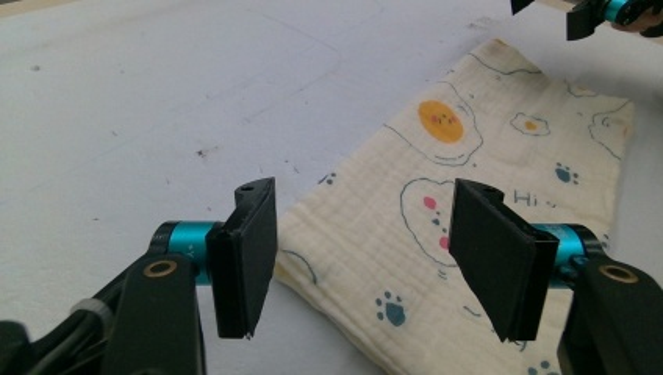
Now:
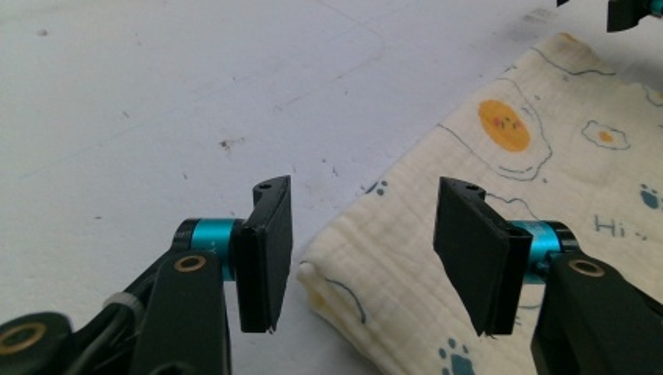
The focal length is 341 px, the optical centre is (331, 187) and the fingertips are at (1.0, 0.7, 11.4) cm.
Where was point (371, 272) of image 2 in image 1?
[320, 244]
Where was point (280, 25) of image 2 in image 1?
[248, 47]
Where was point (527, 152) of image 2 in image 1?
[461, 142]
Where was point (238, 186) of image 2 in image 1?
[214, 187]
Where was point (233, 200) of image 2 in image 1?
[210, 199]
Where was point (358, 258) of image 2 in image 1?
[310, 233]
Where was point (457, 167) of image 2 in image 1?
[397, 159]
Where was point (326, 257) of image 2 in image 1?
[282, 233]
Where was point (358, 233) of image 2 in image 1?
[311, 215]
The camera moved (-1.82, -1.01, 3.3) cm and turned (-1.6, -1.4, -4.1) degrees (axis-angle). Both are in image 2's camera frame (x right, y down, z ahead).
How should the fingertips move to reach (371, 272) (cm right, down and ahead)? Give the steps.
Match in image 1: (320, 244)
Lens distortion: small
Without the rotation = (320, 244) rotated by (1.6, 1.4, 4.1) degrees = (325, 234)
Disparity in x = 325 - 371 = -46 px
Pixels from centre = 325 - 331 = -6 px
Depth = (focal length * move right - pixels from centre * move ahead) / disparity = (341 * (-1.82) - (-6) * 3.3) / (-46) = (-620.62 - (-19.8)) / (-46) = -600.82 / (-46) = 13.1 cm
Right of the camera = (x - centre x) * depth / focal length = (371 - 331) * 13.1 / 341 = 1.5 cm
Down from the camera = (y - centre y) * depth / focal length = (272 - 187) * 13.1 / 341 = 3.3 cm
From the fingertips = (right, down, depth) - fingertips = (1.5, 3.3, 13.1) - (1.0, 0.7, 11.4) = (0.5, 2.6, 1.7) cm
Between the fingers? no
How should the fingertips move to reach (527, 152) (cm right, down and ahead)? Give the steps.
Match in image 1: (461, 142)
Lens distortion: small
Without the rotation = (461, 142) rotated by (1.6, 1.4, 4.1) degrees = (474, 142)
Disparity in x = 474 - 527 = -53 px
Pixels from centre = 474 - 331 = 143 px
Depth = (focal length * move right - pixels from centre * move ahead) / disparity = (341 * (-1.82) - 143 * 3.3) / (-53) = (-620.62 - 471.9) / (-53) = -1092.52 / (-53) = 20.6 cm
Right of the camera = (x - centre x) * depth / focal length = (527 - 331) * 20.6 / 341 = 11.8 cm
Down from the camera = (y - centre y) * depth / focal length = (152 - 187) * 20.6 / 341 = -2.1 cm
From the fingertips = (right, down, depth) - fingertips = (11.8, -2.1, 20.6) - (1.0, 0.7, 11.4) = (10.8, -2.8, 9.2) cm
Between the fingers? no
